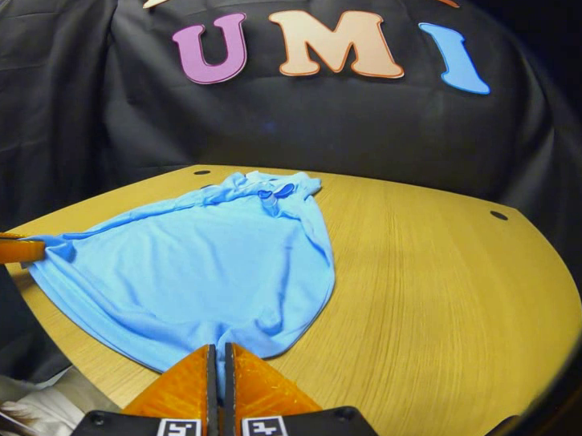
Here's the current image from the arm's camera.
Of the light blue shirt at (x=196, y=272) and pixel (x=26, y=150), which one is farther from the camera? Pixel (x=26, y=150)
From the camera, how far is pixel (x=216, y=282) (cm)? 25.7 cm
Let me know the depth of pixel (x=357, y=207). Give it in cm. 49.1 cm
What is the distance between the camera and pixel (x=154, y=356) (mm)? 147 mm
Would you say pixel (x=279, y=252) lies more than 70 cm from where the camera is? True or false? False
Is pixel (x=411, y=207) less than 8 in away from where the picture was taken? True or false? False
